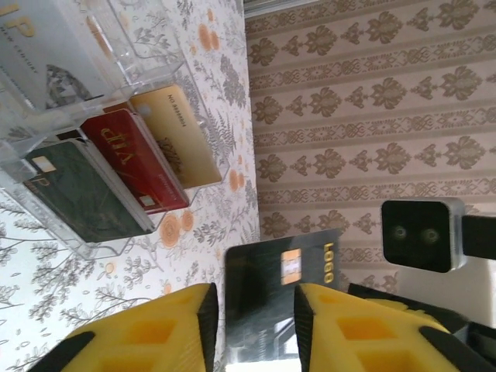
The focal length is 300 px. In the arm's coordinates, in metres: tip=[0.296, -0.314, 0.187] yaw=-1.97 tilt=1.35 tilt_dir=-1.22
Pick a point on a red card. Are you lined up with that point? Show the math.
Red card: at (114, 132)
Going straight down, the gripper lands: left of the image
Gap right in the image ~ 0.043 m
Gap up in the image ~ 0.094 m
Image right, in the arm's axes = (cos(yaw), sin(yaw)) = (cos(-1.97), sin(-1.97)) = (-0.389, -0.921)
Image up, in the arm's axes = (-sin(yaw), cos(yaw)) = (0.921, -0.389)
Move = gap right * image right + gap up * image up = 0.043 * (-0.389, -0.921) + 0.094 * (0.921, -0.389) = (0.070, -0.076) m
Target = tip + move = (0.296, -0.314) + (0.070, -0.076) = (0.366, -0.390) m
Distance to move = sqrt(0.070**2 + (-0.076)**2) = 0.103 m
Lined up (within 0.02 m)? 0.103 >= 0.02, so no
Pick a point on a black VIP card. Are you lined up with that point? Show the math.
Black VIP card: at (67, 184)
Going straight down, the gripper lands: left of the image
Gap right in the image ~ 0.041 m
Gap up in the image ~ 0.062 m
Image right, in the arm's axes = (cos(yaw), sin(yaw)) = (cos(-1.97), sin(-1.97)) = (-0.389, -0.921)
Image up, in the arm's axes = (-sin(yaw), cos(yaw)) = (0.921, -0.389)
Move = gap right * image right + gap up * image up = 0.041 * (-0.389, -0.921) + 0.062 * (0.921, -0.389) = (0.041, -0.062) m
Target = tip + move = (0.296, -0.314) + (0.041, -0.062) = (0.337, -0.376) m
Distance to move = sqrt(0.041**2 + (-0.062)**2) = 0.074 m
Lined up (within 0.02 m)? 0.074 >= 0.02, so no
